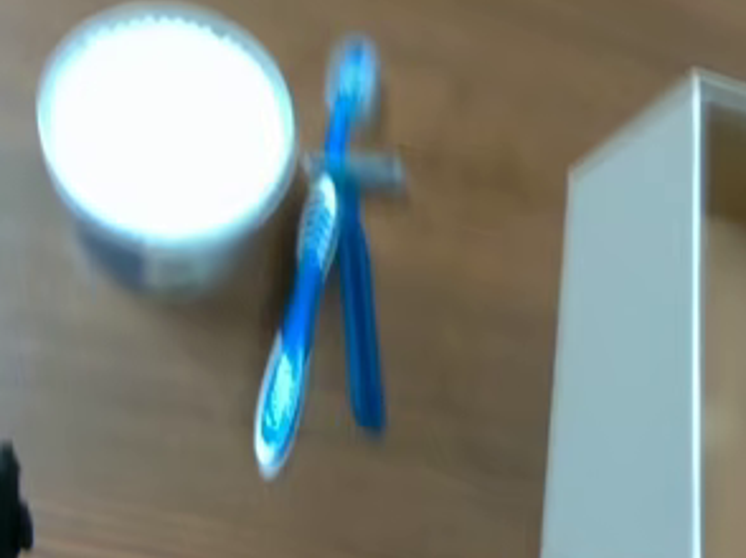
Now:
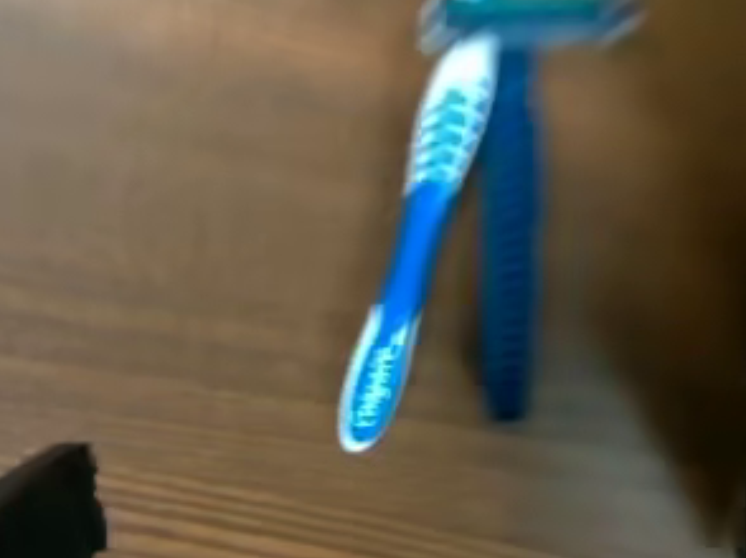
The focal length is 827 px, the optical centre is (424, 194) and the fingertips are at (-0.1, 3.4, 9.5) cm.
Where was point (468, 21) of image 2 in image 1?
[323, 165]
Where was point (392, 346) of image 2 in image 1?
[291, 368]
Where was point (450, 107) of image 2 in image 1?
[319, 213]
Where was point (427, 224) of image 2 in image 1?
[310, 281]
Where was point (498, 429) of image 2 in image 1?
[367, 445]
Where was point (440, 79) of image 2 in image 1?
[312, 197]
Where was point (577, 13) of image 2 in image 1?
[378, 167]
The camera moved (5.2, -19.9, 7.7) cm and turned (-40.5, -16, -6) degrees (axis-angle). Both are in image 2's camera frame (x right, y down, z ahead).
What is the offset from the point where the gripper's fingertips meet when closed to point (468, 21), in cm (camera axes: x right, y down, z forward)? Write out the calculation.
Same point in image 1: (323, 165)
Lens distortion: small
With the camera's turn undone = (323, 165) rotated by (40.5, 16, 6) degrees = (618, -572)
Disparity in y = -572 − 21 = -593 px
Pixels from centre = -572 − 194 = -766 px
Depth = (focal length × move down − pixels from centre × move ahead) / disparity = (827 × (-19.9) − (-766) × 7.7) / (-593) = (-16457.3 − (-5898.2)) / (-593) = -10559.1 / (-593) = 17.8 cm
Right of the camera = (x − centre x) × depth / focal length = (468 − 424) × 17.8 / 827 = 0.9 cm
Down from the camera = (y − centre y) × depth / focal length = (21 − 194) × 17.8 / 827 = -3.7 cm
Offset = (right, down, depth) − fingertips = (0.9, -3.7, 17.8) − (-0.1, 3.4, 9.5) = (1.0, -7.1, 8.3) cm
Between the fingers? no
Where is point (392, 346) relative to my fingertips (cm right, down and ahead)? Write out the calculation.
Same point in image 1: (291, 368)
Lens distortion: small
With the camera's turn undone = (291, 368) rotated by (40.5, 16, 6) degrees = (547, -264)
Disparity in y = -264 − 346 = -610 px
Pixels from centre = -264 − 194 = -458 px
Depth = (focal length × move down − pixels from centre × move ahead) / disparity = (827 × (-19.9) − (-458) × 7.7) / (-610) = (-16457.3 − (-3526.6)) / (-610) = -12930.7 / (-610) = 21.2 cm
Right of the camera = (x − centre x) × depth / focal length = (392 − 424) × 21.2 / 827 = -0.8 cm
Down from the camera = (y − centre y) × depth / focal length = (346 − 194) × 21.2 / 827 = 3.9 cm
Offset = (right, down, depth) − fingertips = (-0.8, 3.9, 21.2) − (-0.1, 3.4, 9.5) = (-0.7, 0.5, 11.7) cm
Between the fingers? no
